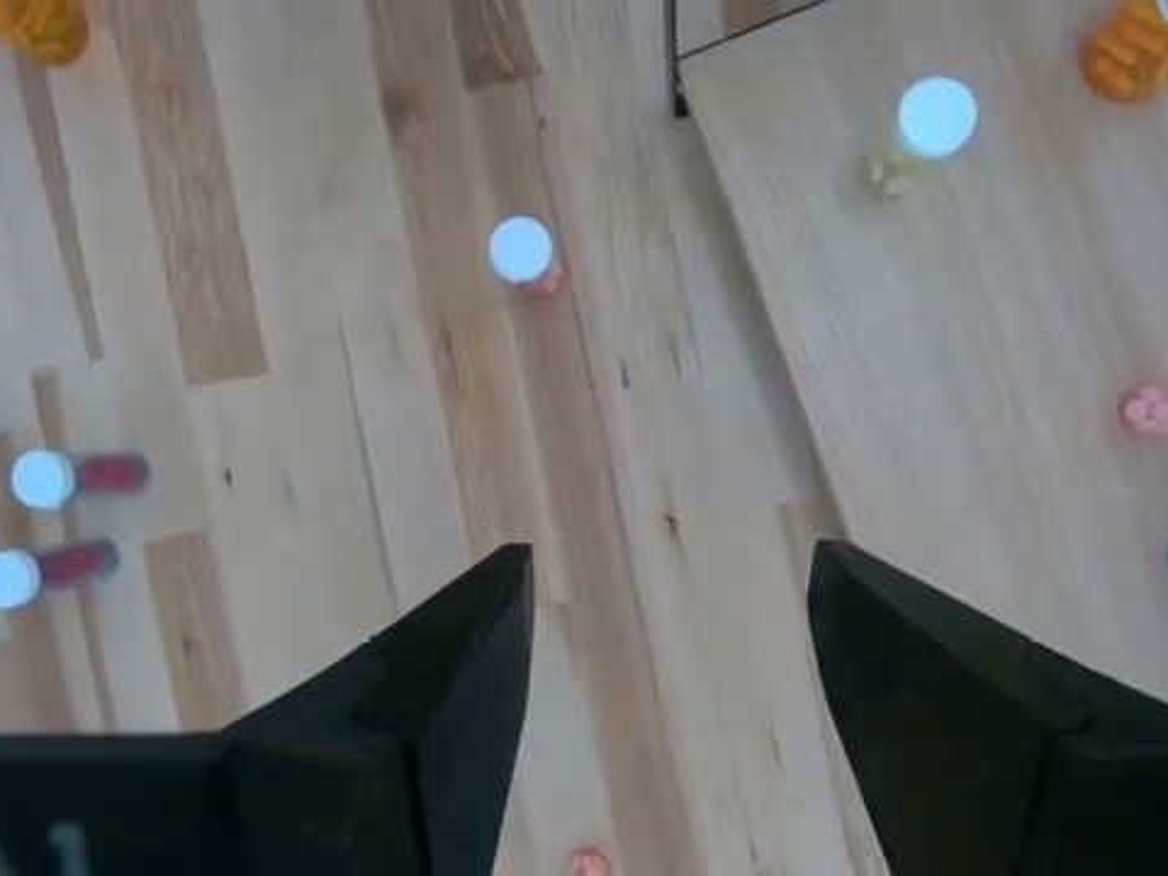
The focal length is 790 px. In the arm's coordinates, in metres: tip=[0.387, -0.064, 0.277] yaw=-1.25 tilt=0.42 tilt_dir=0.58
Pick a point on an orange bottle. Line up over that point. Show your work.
Orange bottle: at (1157, 57)
Going straight down, the gripper lands at: (686, 504)
Error right in the image ~ 0.180 m
Error up in the image ~ 0.174 m
Image right, in the arm's axes = (cos(yaw), sin(yaw)) = (cos(-1.25), sin(-1.25)) = (0.315, -0.949)
Image up, in the arm's axes = (-sin(yaw), cos(yaw)) = (0.949, 0.315)
Move = error right * image right + error up * image up = 0.180 * (0.315, -0.949) + 0.174 * (0.949, 0.315) = (0.222, -0.116) m
Target = tip + move = (0.387, -0.064) + (0.222, -0.116) = (0.609, -0.180) m
Length of the move = sqrt(0.222**2 + (-0.116)**2) = 0.250 m
Lined up already (within 0.02 m)? 0.250 >= 0.02, so no
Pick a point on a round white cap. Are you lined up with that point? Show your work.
Round white cap: at (940, 110)
Going straight down, the gripper lands at: (686, 504)
Error right in the image ~ 0.089 m
Error up in the image ~ 0.140 m
Image right, in the arm's axes = (cos(yaw), sin(yaw)) = (cos(-1.25), sin(-1.25)) = (0.315, -0.949)
Image up, in the arm's axes = (-sin(yaw), cos(yaw)) = (0.949, 0.315)
Move = error right * image right + error up * image up = 0.089 * (0.315, -0.949) + 0.140 * (0.949, 0.315) = (0.161, -0.040) m
Target = tip + move = (0.387, -0.064) + (0.161, -0.040) = (0.548, -0.104) m
Length of the move = sqrt(0.161**2 + (-0.040)**2) = 0.166 m
Lined up (within 0.02 m)? 0.166 >= 0.02, so no
